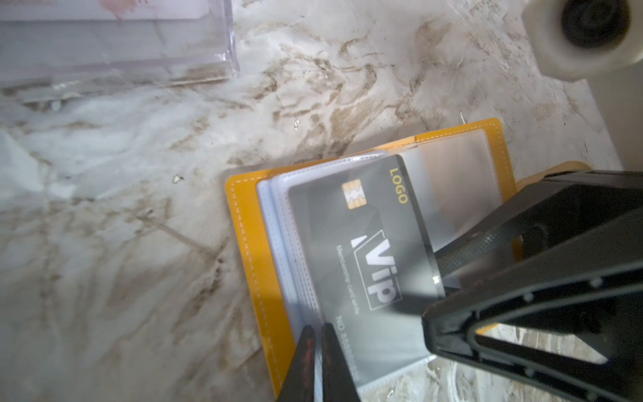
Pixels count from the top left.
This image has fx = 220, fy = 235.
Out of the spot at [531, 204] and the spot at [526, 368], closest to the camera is the spot at [526, 368].
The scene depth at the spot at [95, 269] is 3.2in.
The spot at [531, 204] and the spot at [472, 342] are 2.4in apart.
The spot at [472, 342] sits 3.0in from the camera.
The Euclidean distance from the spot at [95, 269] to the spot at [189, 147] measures 2.2in.
